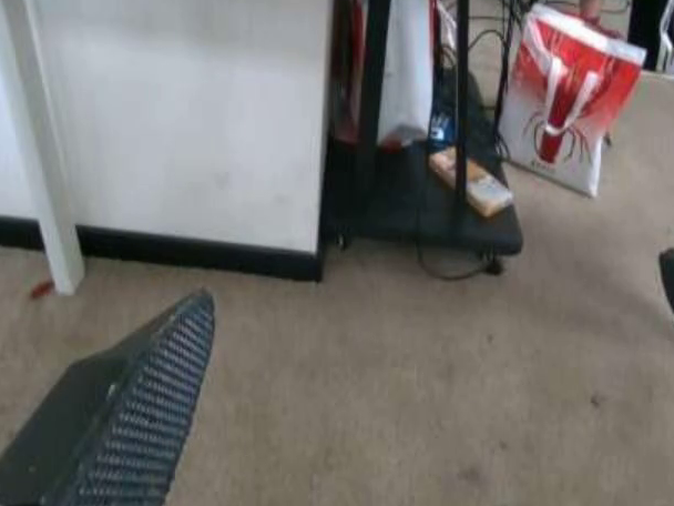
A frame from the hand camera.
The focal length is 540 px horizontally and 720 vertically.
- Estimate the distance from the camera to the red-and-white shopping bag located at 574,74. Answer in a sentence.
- The range from the camera to the red-and-white shopping bag located at 574,74 is 1.27 m.
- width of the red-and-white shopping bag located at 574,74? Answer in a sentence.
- The true width of the red-and-white shopping bag located at 574,74 is 0.26 m.
